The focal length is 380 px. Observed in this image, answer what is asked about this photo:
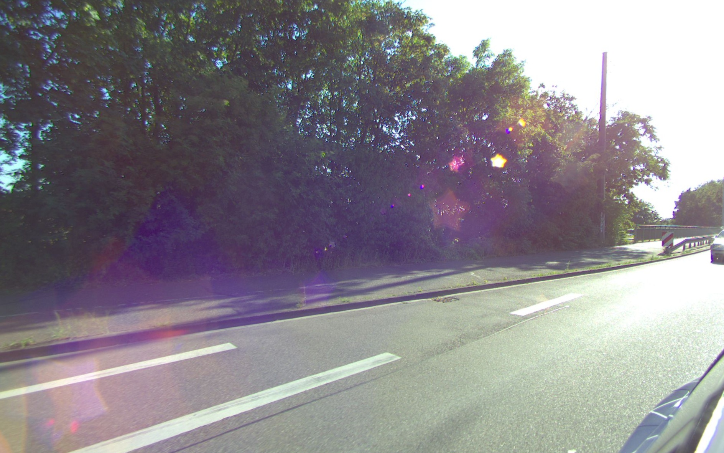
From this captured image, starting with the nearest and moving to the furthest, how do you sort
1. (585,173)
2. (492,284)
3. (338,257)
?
(492,284) → (338,257) → (585,173)

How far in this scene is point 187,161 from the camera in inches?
336

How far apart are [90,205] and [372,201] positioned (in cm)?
728

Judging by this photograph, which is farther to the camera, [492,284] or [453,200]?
[453,200]

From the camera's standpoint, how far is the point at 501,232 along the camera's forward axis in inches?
701

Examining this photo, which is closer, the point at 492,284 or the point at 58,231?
the point at 58,231

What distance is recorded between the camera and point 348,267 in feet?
36.2

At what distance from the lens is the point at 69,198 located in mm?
7269

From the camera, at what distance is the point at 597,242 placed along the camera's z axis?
22746 millimetres

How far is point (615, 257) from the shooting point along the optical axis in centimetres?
1556

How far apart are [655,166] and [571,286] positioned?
23.5 m

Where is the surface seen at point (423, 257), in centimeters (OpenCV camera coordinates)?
(217, 103, 1344)

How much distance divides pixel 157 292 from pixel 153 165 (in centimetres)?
278

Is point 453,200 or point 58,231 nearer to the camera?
point 58,231

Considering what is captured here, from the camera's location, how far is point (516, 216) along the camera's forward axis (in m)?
17.8

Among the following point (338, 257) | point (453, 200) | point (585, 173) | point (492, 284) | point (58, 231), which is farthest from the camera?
point (453, 200)

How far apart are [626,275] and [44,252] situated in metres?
14.8

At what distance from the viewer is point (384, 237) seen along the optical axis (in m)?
12.4

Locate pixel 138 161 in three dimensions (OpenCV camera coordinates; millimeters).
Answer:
(-4848, -1362, 8161)

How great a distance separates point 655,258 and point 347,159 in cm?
1365

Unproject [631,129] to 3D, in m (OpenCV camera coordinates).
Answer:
(19.83, -6.84, 28.20)

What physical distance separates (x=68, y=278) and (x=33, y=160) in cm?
234

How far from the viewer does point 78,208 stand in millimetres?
7581
